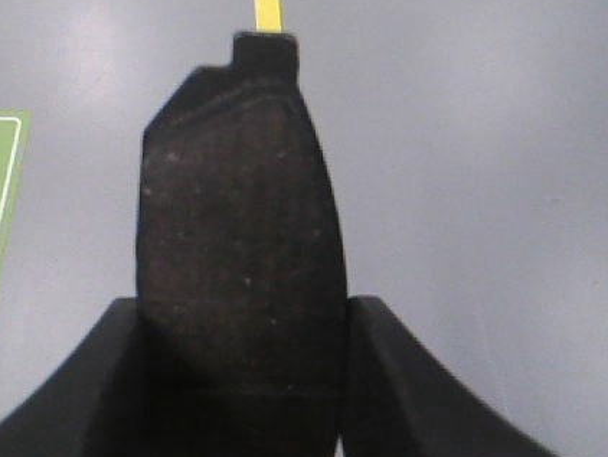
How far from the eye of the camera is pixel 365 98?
1.416 m

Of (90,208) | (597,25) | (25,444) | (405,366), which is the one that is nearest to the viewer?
(25,444)

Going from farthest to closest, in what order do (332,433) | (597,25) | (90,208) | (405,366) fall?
1. (597,25)
2. (90,208)
3. (332,433)
4. (405,366)

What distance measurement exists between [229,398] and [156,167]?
0.130 feet

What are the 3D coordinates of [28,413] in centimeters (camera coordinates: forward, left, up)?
(8.6, 3.3, -2.2)

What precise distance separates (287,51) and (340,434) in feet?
0.213

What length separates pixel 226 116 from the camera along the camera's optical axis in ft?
0.384

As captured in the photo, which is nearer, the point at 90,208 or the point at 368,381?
the point at 368,381

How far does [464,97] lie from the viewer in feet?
4.712

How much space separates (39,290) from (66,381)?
3.778ft

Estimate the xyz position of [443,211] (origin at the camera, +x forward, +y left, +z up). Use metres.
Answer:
(1.300, -0.245, 0.031)

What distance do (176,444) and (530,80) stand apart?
147.1cm

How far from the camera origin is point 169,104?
12.1 centimetres

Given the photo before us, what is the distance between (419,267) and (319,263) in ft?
3.745

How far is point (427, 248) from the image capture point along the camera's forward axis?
1260 mm

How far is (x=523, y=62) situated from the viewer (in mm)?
1493

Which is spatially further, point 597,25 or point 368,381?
point 597,25

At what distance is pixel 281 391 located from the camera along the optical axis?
11.9cm

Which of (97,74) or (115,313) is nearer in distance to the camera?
(115,313)

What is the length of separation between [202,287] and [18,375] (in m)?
1.089

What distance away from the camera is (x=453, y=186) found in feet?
4.359

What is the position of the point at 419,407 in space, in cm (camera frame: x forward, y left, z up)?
(9.1, -1.4, -2.2)

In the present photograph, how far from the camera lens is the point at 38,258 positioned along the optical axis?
119.4cm
